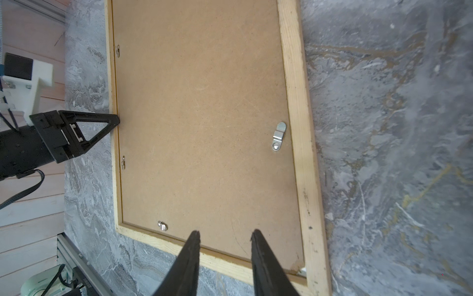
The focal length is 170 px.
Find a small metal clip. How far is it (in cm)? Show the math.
Location: (279, 131)
Opposite edges: (274, 150), (282, 122)
Size in the image = √((282 - 274)² + (150 - 122)²) = 29 px
Real size ≈ 2.6 cm
Distance = focal length · real size / size in the image = 170 · 2.6 / 29 = 15.2 cm
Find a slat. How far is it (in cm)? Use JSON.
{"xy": [46, 224], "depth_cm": 58.8}
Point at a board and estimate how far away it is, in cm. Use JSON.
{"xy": [204, 38], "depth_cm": 20.1}
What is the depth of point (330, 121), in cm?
13.1
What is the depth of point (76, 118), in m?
0.254
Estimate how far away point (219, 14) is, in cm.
18.8
